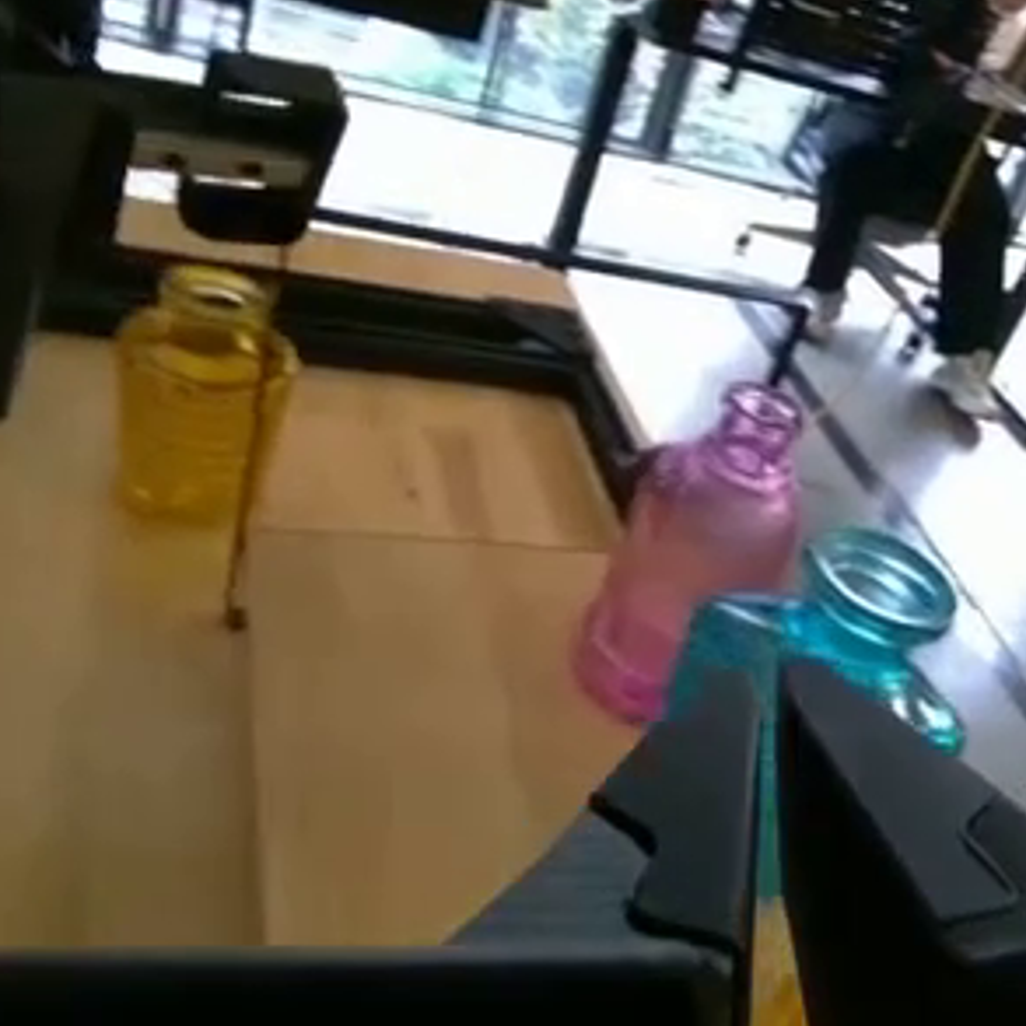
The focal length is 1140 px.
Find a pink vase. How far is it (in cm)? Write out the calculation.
Location: (709, 544)
Endpoints: (634, 720), (770, 390)
Size in the image = √((770 - 634)² + (720 - 390)²) = 357 px
Physical size ≈ 13.2 cm
Distance = focal length × physical size / size in the image = 1140 × 13.2 / 357 = 42.2 cm
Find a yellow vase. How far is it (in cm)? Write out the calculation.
Location: (208, 355)
Endpoints: (206, 267), (206, 523)
Size in the image = 523 - 267 = 256 px
Physical size ≈ 11.2 cm
Distance = focal length × physical size / size in the image = 1140 × 11.2 / 256 = 49.9 cm
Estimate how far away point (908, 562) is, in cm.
33.0
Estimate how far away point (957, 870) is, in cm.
6.5
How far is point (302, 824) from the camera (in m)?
0.347
